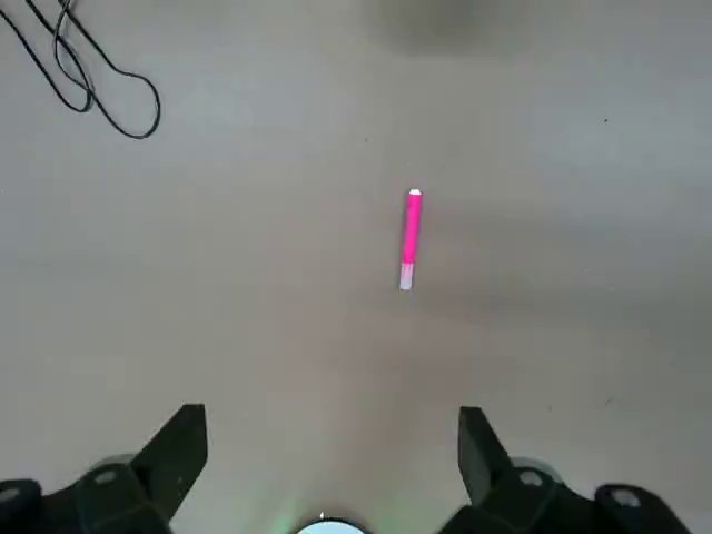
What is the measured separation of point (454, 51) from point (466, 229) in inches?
8.58

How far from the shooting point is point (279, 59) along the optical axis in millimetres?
524

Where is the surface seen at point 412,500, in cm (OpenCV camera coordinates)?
(8.6, 36.1, 68.3)

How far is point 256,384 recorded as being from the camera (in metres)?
0.637

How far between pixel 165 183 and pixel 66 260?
0.186 meters

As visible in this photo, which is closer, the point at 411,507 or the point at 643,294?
the point at 643,294

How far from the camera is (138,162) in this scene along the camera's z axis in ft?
1.836

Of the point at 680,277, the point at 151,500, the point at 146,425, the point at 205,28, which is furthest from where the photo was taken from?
the point at 146,425

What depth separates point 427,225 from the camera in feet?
1.870

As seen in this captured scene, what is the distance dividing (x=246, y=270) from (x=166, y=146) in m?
0.190

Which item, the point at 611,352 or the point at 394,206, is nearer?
the point at 394,206

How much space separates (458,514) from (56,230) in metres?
0.674

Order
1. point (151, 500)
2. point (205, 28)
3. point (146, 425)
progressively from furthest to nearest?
point (146, 425) → point (205, 28) → point (151, 500)

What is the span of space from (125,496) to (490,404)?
61.6 centimetres

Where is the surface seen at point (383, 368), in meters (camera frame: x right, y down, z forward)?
(0.037, 0.138, 0.625)

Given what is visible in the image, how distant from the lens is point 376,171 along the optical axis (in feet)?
1.820

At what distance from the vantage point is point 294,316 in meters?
0.608

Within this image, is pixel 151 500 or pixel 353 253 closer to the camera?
pixel 151 500

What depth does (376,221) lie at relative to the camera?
571mm

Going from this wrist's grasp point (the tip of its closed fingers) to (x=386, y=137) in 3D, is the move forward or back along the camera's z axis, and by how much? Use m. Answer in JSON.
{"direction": "forward", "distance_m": 0.388}

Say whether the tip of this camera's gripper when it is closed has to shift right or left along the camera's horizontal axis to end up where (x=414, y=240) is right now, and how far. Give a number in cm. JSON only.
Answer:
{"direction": "right", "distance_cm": 8.2}

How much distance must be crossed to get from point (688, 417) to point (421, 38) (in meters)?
0.656

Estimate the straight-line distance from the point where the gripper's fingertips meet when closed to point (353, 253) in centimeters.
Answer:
43.4

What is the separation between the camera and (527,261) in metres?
0.579

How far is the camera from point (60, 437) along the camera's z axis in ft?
2.200

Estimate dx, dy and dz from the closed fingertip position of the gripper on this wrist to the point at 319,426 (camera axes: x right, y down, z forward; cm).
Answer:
(-4.9, 18.2, 49.7)

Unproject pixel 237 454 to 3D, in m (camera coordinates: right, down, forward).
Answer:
(-0.188, 0.283, 0.670)
